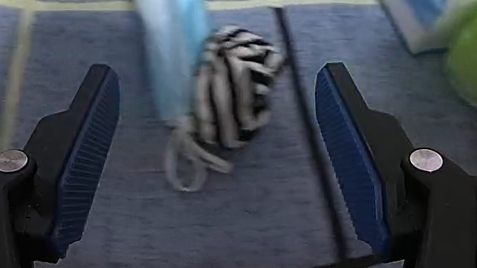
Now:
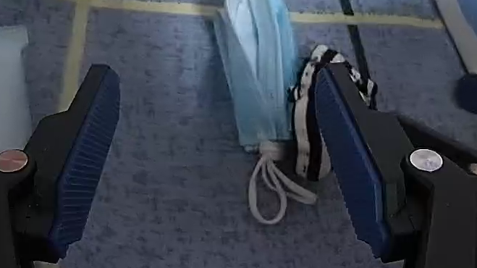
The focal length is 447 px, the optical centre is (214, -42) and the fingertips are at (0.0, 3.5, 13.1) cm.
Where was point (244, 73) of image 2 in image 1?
[159, 57]
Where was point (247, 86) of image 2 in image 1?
[162, 68]
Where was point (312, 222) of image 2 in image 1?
[232, 190]
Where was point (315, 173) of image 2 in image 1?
[223, 141]
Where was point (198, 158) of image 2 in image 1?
[124, 135]
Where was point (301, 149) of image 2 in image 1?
[203, 118]
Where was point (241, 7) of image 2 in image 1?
out of view
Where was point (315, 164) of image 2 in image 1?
[221, 132]
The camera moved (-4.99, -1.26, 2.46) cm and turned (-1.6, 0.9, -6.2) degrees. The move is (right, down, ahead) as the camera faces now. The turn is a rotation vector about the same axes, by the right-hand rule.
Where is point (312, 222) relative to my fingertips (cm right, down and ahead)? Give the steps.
Same point in image 1: (232, 190)
Lens distortion: too large to triangulate
Depth by eye ≈ 16.9 cm
Right of the camera ≈ 4.3 cm
Down from the camera ≈ 11.6 cm
From the fingertips = (right, down, depth) - fingertips = (4.3, 11.6, 16.9) - (0.0, 3.5, 13.1) = (4.3, 8.1, 3.8) cm
Between the fingers? no
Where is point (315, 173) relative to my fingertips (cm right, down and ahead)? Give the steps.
Same point in image 1: (223, 141)
Lens distortion: too large to triangulate
Depth by eye ≈ 16.6 cm
Right of the camera ≈ 4.2 cm
Down from the camera ≈ 8.9 cm
From the fingertips = (right, down, depth) - fingertips = (4.2, 8.9, 16.6) - (0.0, 3.5, 13.1) = (4.2, 5.4, 3.5) cm
Between the fingers? no
